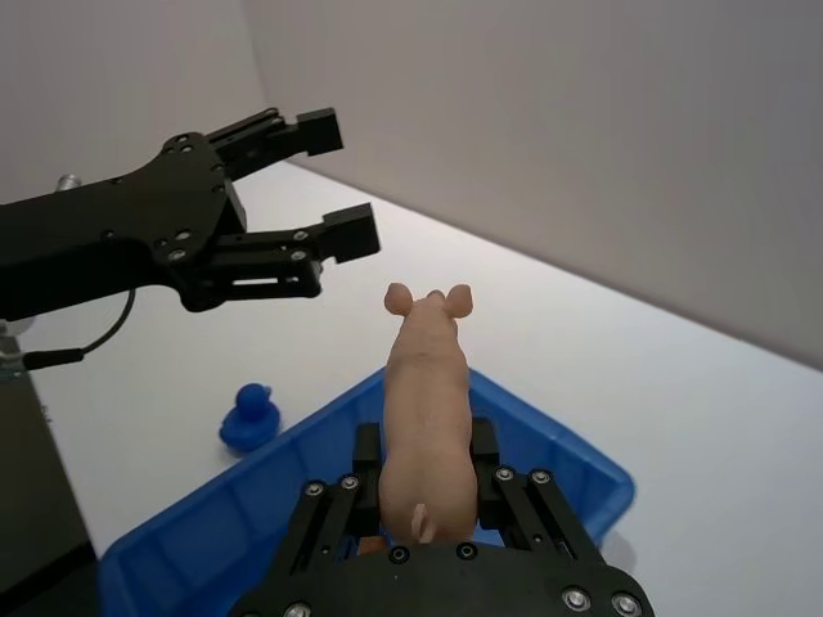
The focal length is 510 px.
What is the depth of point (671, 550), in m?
0.31
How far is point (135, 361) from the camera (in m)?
0.51
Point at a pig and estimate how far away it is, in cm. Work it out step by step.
Location: (427, 378)
Edges: (383, 413), (471, 413)
Size in the image = 471 - 383 = 88 px
True size ≈ 2.7 cm
Depth = focal length × true size / size in the image = 510 × 2.7 / 88 = 15.6 cm
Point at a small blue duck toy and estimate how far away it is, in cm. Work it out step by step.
Location: (251, 417)
Edges: (236, 453), (270, 389)
Size in the image = √((270 - 236)² + (453 - 389)²) = 72 px
True size ≈ 5.5 cm
Depth = focal length × true size / size in the image = 510 × 5.5 / 72 = 39.0 cm
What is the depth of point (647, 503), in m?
0.34
